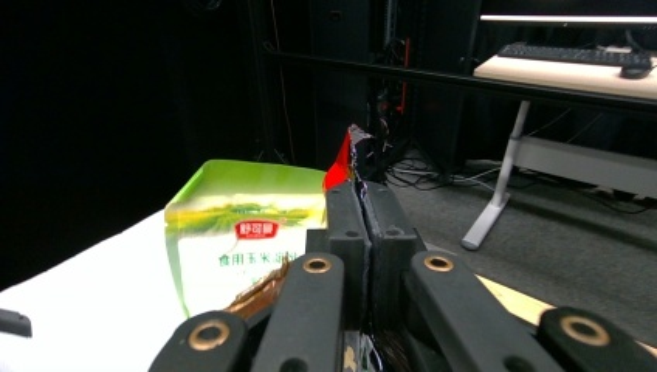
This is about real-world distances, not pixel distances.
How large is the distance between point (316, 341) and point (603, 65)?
1428 mm

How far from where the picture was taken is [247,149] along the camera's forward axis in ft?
5.31

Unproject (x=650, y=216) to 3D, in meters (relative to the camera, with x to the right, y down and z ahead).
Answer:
(1.575, 0.150, 1.636)

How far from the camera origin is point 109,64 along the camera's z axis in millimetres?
1052

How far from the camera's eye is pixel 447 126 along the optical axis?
1786mm

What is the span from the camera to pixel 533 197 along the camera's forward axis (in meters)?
1.78

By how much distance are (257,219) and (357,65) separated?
95.6cm

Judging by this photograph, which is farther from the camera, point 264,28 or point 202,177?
point 264,28

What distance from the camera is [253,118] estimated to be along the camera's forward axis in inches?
60.43

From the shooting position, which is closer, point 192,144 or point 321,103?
point 192,144

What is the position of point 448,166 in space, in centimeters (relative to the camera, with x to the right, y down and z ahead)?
(66.4, -10.5, 184.9)

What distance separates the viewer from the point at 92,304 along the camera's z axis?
1.351 feet

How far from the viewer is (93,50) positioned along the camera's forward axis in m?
1.01

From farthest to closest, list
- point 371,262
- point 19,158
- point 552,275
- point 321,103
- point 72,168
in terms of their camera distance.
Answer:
point 321,103, point 552,275, point 72,168, point 19,158, point 371,262

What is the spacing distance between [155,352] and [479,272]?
1.27 meters

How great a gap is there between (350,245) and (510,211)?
1.84 meters

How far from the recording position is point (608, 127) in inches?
61.99

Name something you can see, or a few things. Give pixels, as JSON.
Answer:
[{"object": "brown packet", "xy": [259, 293]}]
